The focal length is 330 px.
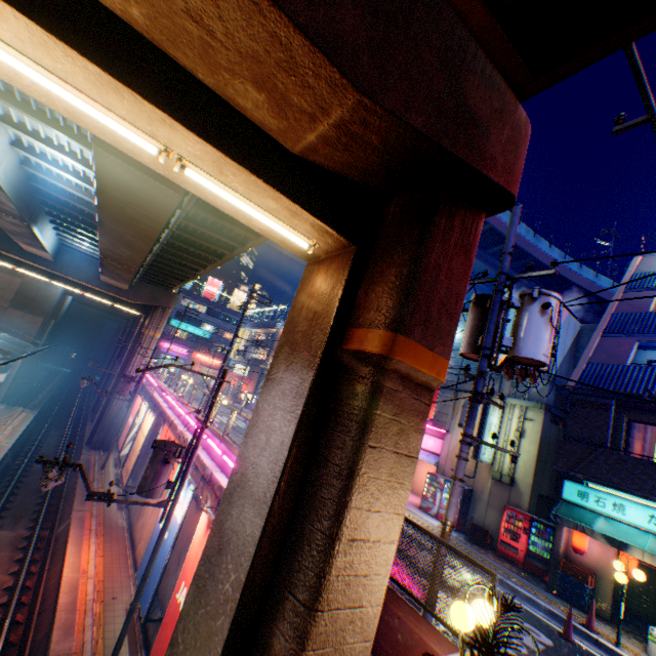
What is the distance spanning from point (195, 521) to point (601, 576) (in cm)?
1480

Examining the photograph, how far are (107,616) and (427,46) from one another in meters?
19.0

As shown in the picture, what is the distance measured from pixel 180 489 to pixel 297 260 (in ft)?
153

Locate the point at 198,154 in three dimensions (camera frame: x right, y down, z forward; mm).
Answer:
(-1658, -2222, 4195)

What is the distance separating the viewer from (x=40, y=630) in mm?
11938

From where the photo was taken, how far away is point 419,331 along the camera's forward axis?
15.4 ft

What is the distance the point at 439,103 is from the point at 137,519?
74.1 ft

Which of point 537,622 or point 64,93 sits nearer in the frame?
point 64,93

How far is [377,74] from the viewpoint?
3508 millimetres

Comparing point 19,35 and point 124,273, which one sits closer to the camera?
point 19,35

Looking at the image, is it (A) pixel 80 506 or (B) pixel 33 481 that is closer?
(A) pixel 80 506

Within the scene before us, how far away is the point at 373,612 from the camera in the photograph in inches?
171

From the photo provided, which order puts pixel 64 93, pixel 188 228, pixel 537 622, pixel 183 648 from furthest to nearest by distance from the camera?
pixel 188 228 > pixel 537 622 > pixel 183 648 > pixel 64 93

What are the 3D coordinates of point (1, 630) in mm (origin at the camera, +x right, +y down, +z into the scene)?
(-11594, 10757, 11648)

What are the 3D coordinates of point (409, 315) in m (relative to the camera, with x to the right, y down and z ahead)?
(1.14, -0.18, 4.57)

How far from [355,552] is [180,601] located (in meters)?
8.60

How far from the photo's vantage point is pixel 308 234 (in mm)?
5328

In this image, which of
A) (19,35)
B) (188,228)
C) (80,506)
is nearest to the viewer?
(19,35)

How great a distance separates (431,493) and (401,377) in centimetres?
1646

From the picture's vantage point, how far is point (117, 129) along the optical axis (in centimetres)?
403

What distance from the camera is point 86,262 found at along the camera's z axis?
2789 cm

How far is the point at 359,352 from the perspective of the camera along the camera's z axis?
4.68 meters

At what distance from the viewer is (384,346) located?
14.6 ft
